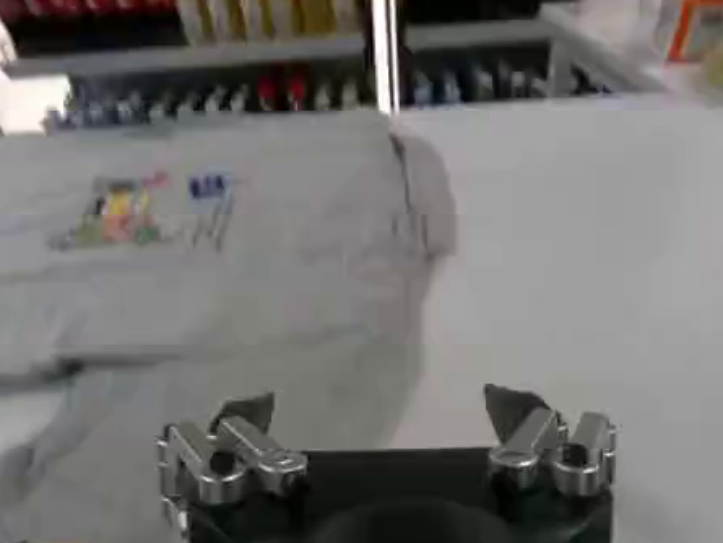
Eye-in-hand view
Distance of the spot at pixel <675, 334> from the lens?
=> About 29.5 centimeters.
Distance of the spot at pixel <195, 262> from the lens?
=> About 36.0 centimeters.
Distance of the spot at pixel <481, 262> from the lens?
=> About 35.9 centimeters.
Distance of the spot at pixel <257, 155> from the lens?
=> About 46.9 centimeters.
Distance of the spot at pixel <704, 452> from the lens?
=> About 24.1 centimeters.
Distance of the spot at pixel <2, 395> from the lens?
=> About 29.9 centimeters.
